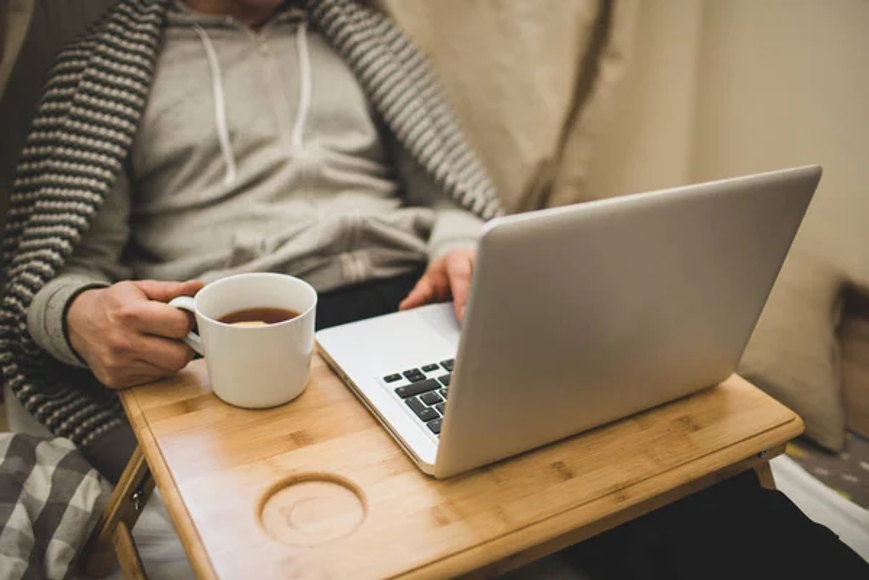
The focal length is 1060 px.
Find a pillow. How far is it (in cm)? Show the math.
Location: (801, 348)
Edges: (792, 253), (810, 438)
Size in the image = sqrt((810 - 792)**2 + (438 - 253)**2) = 186 px
Actual size ~ 20.2 cm
Distance from the camera = focal length * actual size / size in the image = 1060 * 20.2 / 186 = 115.1 cm
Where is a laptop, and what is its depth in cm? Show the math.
Location: (577, 318)
Edges: (372, 409), (820, 174)
Size in the image = sqrt((820 - 372)**2 + (409 - 174)**2) = 506 px
Actual size ~ 33.6 cm
Distance from the camera = focal length * actual size / size in the image = 1060 * 33.6 / 506 = 70.4 cm
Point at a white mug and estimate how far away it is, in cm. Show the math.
Location: (254, 347)
Edges: (231, 276), (280, 403)
Size in the image = sqrt((280 - 231)**2 + (403 - 276)**2) = 136 px
Actual size ~ 9.8 cm
Distance from the camera = focal length * actual size / size in the image = 1060 * 9.8 / 136 = 76.4 cm
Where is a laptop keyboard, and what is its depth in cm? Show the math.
Location: (423, 390)
Edges: (414, 369), (439, 434)
Size in the image = sqrt((439 - 414)**2 + (434 - 369)**2) = 70 px
Actual size ~ 5.2 cm
Distance from the camera = focal length * actual size / size in the image = 1060 * 5.2 / 70 = 78.7 cm
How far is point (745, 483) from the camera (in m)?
0.854
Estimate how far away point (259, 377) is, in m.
0.754
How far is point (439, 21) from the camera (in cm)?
126.0
